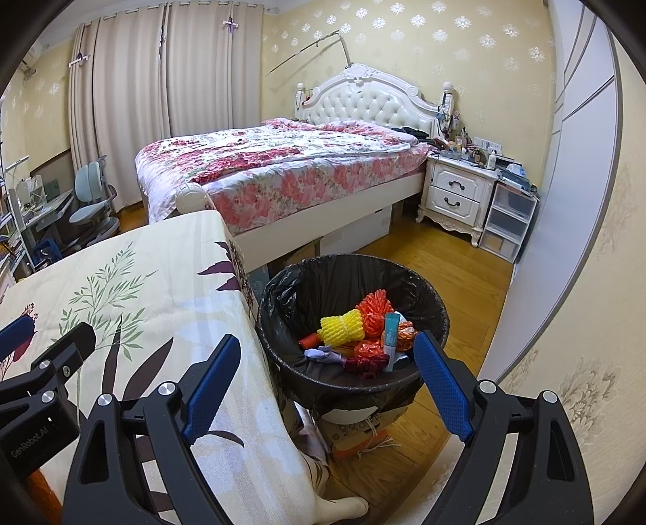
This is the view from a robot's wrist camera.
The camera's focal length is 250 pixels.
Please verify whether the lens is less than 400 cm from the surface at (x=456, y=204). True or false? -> true
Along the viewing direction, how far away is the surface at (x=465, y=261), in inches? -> around 56.7 in
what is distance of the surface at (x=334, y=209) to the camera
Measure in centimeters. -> around 112.0 cm
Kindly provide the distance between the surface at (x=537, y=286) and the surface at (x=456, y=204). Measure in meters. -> around 1.180 m
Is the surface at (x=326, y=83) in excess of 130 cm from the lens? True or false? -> true
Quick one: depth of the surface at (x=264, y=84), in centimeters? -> around 266.9 cm
